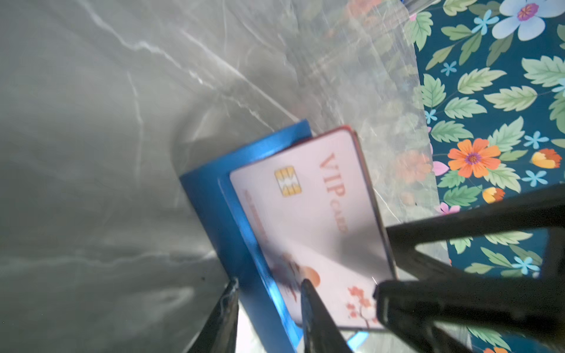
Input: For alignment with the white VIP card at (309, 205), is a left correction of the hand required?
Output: no
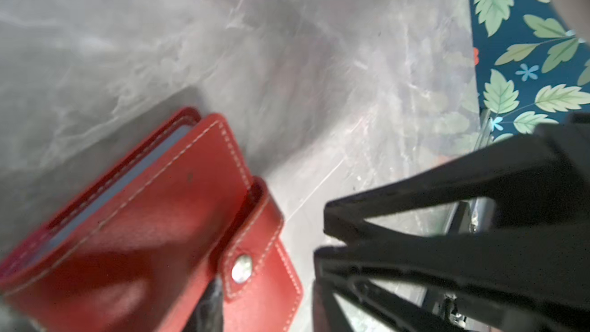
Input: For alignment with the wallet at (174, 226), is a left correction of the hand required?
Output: yes
